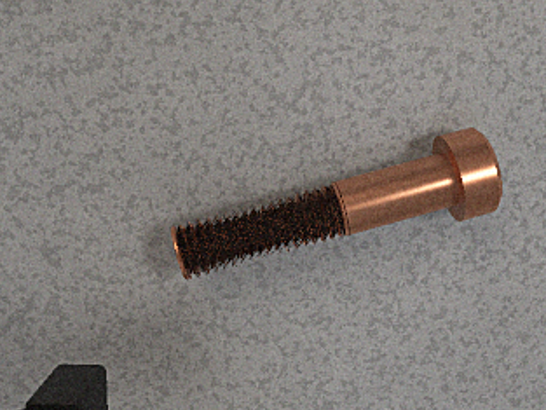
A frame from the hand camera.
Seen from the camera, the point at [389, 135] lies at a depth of 25.7 centimetres.
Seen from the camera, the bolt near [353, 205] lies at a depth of 23.7 centimetres.
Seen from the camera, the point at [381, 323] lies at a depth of 28.0 centimetres.
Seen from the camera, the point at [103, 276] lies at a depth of 26.0 centimetres.
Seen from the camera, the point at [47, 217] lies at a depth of 25.1 centimetres.
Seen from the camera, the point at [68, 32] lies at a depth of 23.4 centimetres.
